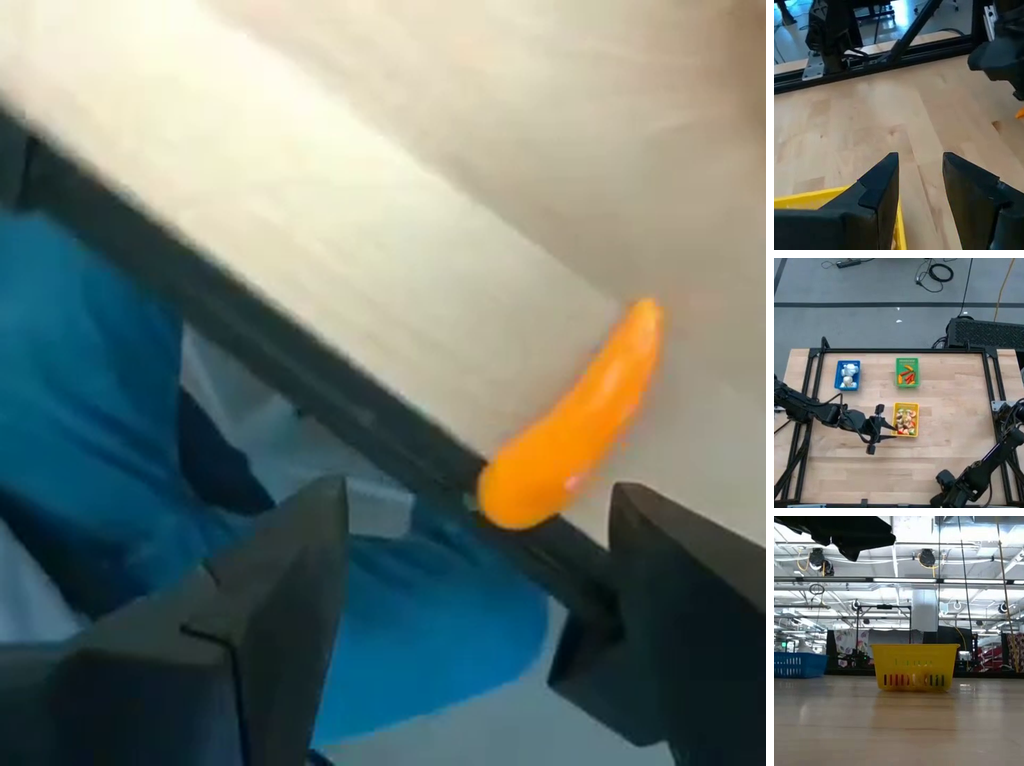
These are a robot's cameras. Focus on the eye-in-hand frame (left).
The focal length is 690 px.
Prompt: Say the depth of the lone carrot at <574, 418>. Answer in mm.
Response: 126

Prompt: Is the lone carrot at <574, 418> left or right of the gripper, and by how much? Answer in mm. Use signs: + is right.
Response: 17

